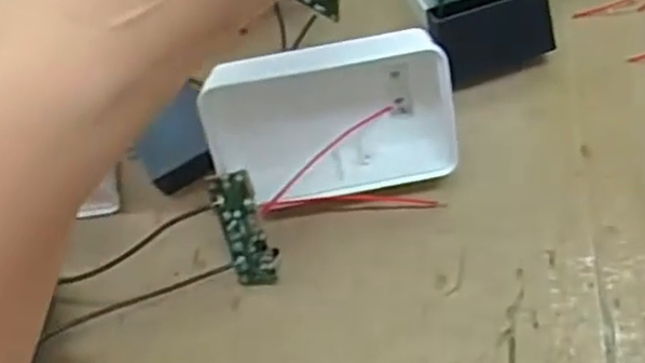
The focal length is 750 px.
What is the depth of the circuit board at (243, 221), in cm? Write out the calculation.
Opposite edges: (226, 173), (265, 285)
Actual size ≈ 4.4 cm
Size in the image = √((265 − 226)² + (285 − 173)²) = 119 px
Distance from the camera = focal length × actual size ÷ size in the image = 750 × 4.4 ÷ 119 = 27.7 cm
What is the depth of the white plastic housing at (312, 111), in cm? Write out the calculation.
Opposite edges: (207, 143), (452, 99)
Actual size ≈ 9.7 cm
Size in the image = √((452 − 207)² + (143 − 99)²) = 249 px
Distance from the camera = focal length × actual size ÷ size in the image = 750 × 9.7 ÷ 249 = 29.2 cm
